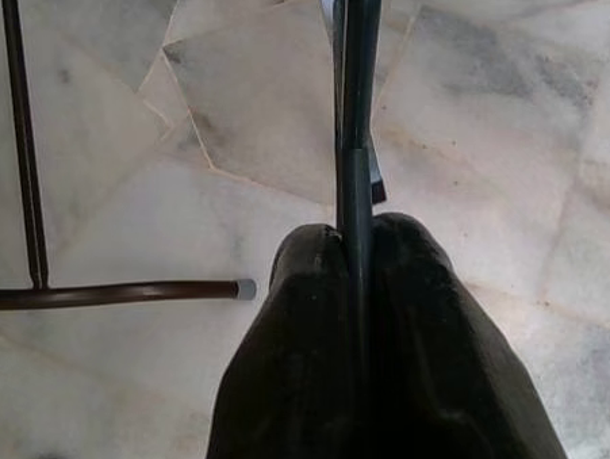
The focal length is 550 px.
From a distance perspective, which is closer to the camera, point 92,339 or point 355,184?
point 355,184

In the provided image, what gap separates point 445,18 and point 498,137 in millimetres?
194

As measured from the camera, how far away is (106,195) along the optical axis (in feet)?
2.41

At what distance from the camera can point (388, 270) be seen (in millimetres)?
74

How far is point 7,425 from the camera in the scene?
670 mm

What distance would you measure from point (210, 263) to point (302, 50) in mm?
325

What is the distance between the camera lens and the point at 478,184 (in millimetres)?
699

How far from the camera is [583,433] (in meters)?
0.62

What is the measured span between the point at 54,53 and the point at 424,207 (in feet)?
1.91

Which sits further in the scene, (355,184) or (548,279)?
(548,279)

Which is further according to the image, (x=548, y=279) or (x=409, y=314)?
(x=548, y=279)

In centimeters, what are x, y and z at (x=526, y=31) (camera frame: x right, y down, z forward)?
(31.2, -27.7, 74.7)

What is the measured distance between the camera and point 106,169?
29.35 inches

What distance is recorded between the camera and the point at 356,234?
0.263ft

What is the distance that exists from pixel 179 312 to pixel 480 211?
40.0 cm

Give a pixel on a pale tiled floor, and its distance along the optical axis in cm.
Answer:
(561, 186), 69.2 cm

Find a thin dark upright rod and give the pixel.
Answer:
(361, 52)

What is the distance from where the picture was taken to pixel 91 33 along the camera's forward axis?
0.80 m

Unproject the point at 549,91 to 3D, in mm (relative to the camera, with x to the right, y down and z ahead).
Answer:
(332, -187, 724)
